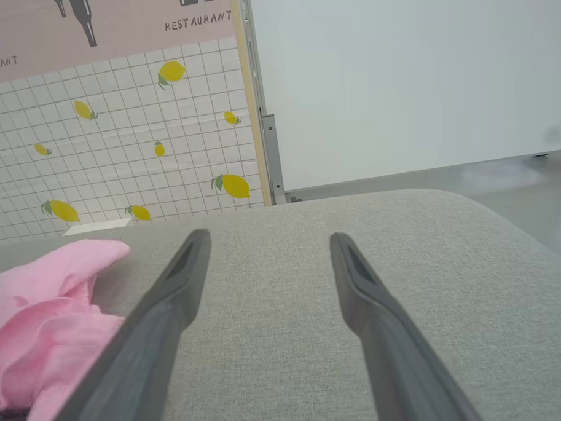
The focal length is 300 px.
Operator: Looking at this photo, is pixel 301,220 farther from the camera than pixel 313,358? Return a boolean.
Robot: True
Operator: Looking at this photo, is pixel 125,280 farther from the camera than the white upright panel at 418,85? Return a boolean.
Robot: False
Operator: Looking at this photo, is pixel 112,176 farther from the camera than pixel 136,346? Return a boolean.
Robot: True
